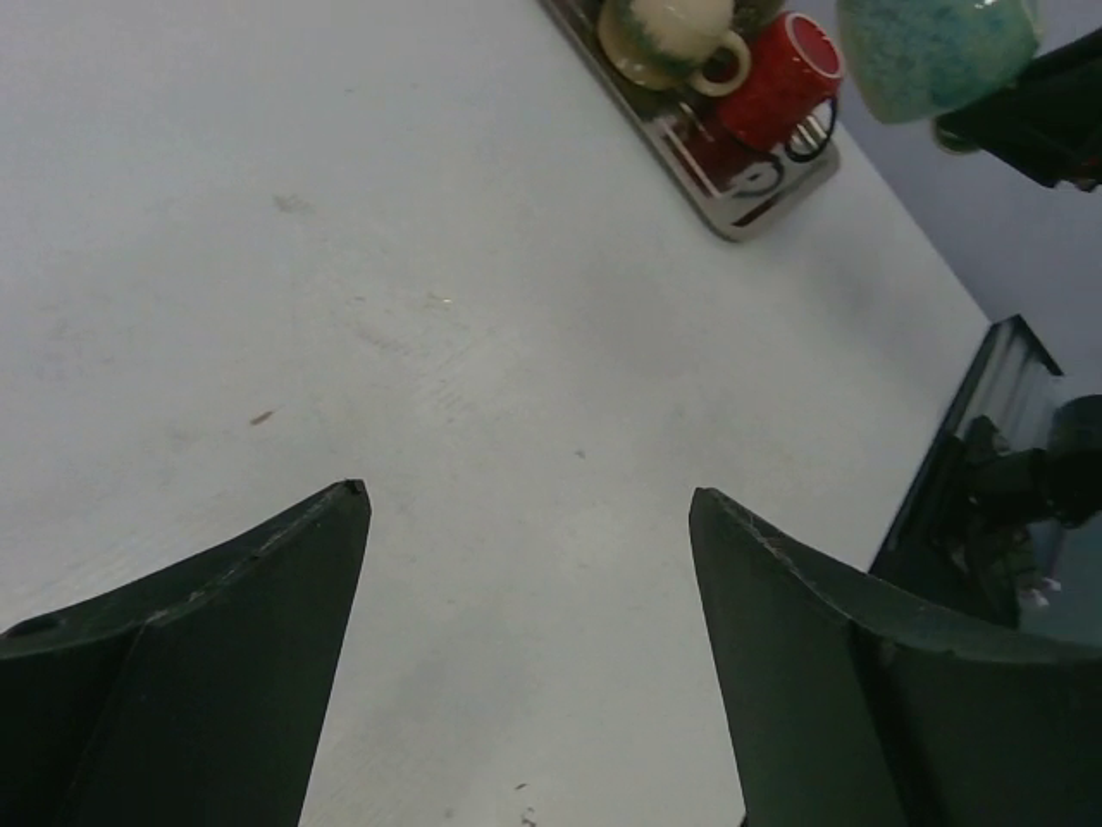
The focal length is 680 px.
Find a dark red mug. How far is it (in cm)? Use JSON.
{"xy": [798, 64], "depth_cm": 56.4}
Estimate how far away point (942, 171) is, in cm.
76.0
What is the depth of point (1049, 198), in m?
0.714
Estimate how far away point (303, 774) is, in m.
0.115
